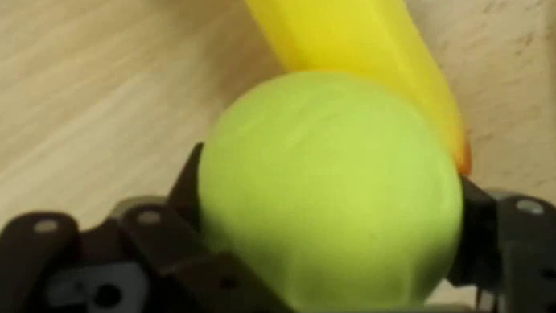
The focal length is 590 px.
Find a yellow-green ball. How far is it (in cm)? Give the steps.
Pixel: (331, 185)
Edges: (200, 197), (459, 186)
Size in pixels = √((459 - 200)² + (197 - 186)²) = 259 px
Physical size ≈ 5.8 cm
Depth = focal length × physical size / size in pixels = 590 × 5.8 / 259 = 13.2 cm
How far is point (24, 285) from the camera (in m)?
0.098
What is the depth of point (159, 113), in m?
0.179
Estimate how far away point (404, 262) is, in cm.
12.2
